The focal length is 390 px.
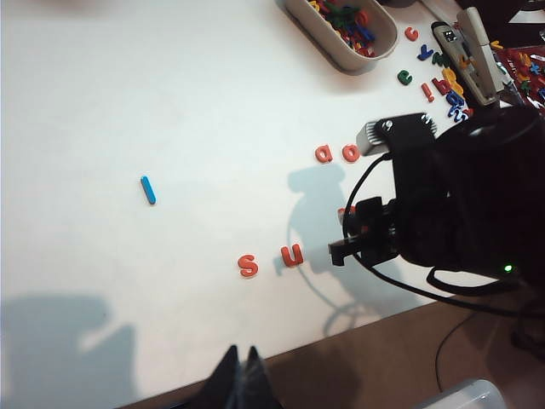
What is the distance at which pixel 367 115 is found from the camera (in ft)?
1.858

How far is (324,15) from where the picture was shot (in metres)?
0.577

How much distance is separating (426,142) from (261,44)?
0.313 m

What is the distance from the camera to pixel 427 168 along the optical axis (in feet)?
1.043

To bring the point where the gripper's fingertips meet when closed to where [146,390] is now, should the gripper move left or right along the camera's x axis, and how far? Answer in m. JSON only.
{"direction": "left", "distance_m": 0.114}

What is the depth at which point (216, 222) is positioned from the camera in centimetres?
43.5

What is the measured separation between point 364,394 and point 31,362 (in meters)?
1.102

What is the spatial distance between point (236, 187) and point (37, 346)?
0.247m

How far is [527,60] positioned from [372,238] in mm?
656

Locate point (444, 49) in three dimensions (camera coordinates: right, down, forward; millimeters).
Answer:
(285, -270, 673)

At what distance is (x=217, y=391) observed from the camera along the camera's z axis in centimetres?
8.0

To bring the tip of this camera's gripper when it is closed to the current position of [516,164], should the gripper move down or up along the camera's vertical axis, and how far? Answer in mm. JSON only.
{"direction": "up", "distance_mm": 60}

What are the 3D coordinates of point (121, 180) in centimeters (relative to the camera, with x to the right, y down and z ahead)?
(-16.9, -2.7, 41.4)

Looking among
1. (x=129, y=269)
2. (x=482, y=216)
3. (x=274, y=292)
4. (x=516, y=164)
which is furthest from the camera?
(x=274, y=292)

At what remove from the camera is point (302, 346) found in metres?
0.424

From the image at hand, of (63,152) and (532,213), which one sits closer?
(532,213)

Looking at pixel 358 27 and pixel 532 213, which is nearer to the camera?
pixel 532 213

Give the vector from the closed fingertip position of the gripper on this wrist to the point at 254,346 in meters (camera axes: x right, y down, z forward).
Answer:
(-0.016, 0.103, 0.292)

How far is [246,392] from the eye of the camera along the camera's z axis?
82 millimetres

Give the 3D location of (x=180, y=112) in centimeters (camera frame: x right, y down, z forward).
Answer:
(-11.9, -11.1, 46.4)

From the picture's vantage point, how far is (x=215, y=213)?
1.437 ft

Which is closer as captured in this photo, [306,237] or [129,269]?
[129,269]

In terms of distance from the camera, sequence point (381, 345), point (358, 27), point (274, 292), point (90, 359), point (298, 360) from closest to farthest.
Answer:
point (90, 359) → point (274, 292) → point (358, 27) → point (298, 360) → point (381, 345)

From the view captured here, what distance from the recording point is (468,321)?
1436mm

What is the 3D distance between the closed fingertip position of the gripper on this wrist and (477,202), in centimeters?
19.2

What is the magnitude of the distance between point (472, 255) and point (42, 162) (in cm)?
40.1

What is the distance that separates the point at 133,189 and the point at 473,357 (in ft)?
4.646
